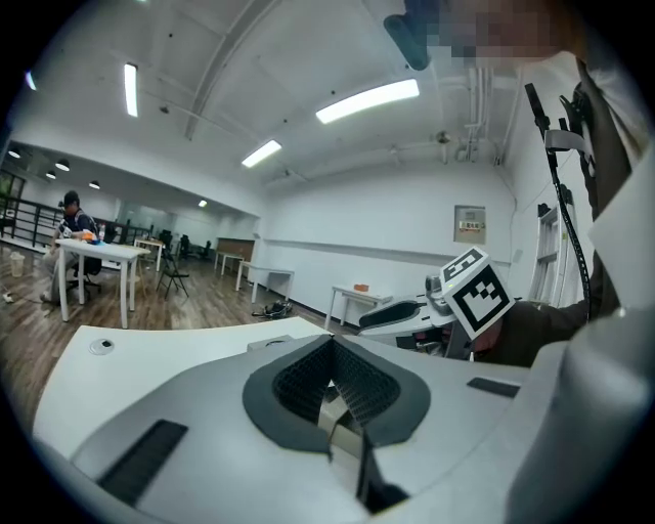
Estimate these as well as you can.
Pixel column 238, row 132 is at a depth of 2.5 m.
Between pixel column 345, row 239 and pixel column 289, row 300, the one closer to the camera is pixel column 345, row 239.
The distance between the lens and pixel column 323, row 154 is 2.9 m.
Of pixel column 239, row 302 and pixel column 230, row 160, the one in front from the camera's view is pixel column 239, row 302.
